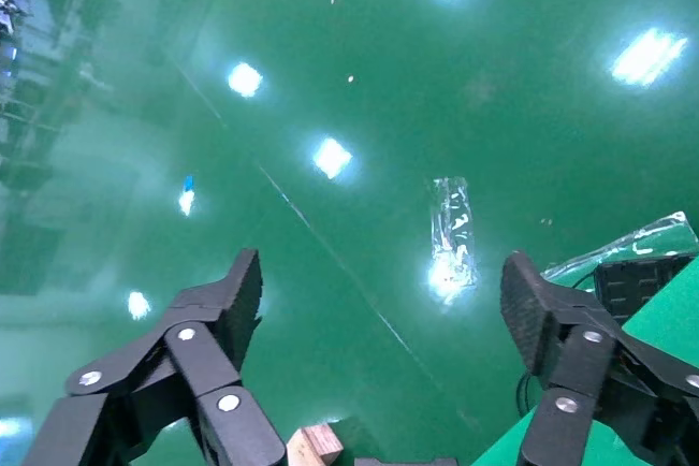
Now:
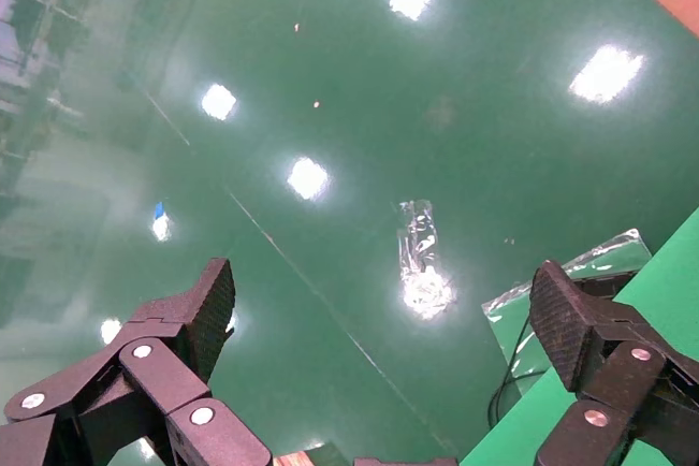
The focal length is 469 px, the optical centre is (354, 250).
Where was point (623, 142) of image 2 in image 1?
[673, 121]
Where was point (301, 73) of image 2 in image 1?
[335, 47]
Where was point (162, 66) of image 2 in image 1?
[193, 39]
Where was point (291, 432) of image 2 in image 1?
[316, 405]
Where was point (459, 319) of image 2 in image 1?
[490, 299]
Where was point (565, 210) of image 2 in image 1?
[607, 191]
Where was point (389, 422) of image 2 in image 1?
[415, 399]
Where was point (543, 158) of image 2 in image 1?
[586, 137]
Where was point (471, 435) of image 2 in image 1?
[498, 415]
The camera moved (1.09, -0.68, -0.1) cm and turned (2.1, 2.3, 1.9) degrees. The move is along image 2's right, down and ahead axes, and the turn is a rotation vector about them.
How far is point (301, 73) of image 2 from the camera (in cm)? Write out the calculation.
Same point in image 1: (335, 47)
Lens distortion: small
Corrected for the turn = (335, 47) rotated by (-2.1, -2.3, -1.9) degrees = (310, 68)
Shift in x = 310 − 301 = 9 px, too small to triangulate
Depth by eye ≈ 55.7 cm
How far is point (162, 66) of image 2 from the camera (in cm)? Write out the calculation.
Same point in image 1: (193, 39)
Lens distortion: small
Corrected for the turn = (193, 39) rotated by (-2.1, -2.3, -1.9) degrees = (168, 62)
Shift in x = 168 − 162 = 6 px, too small to triangulate
Depth by eye ≈ 81.0 cm
